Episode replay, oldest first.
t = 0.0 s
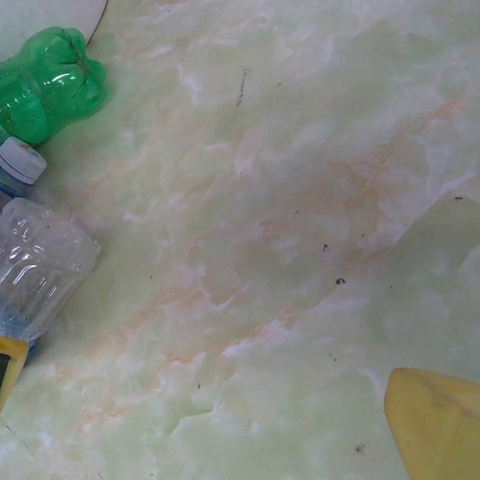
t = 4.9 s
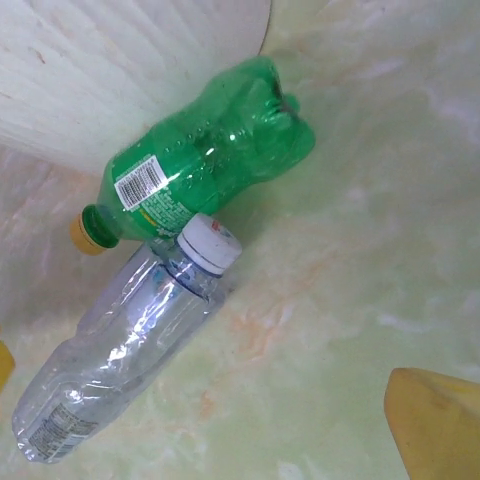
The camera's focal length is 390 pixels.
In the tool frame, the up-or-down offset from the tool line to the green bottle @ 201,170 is 2.2 centimetres up.
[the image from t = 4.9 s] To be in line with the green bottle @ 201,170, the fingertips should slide 0.8 centimetres right.
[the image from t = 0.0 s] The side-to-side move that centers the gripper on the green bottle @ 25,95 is 10.9 centimetres left.
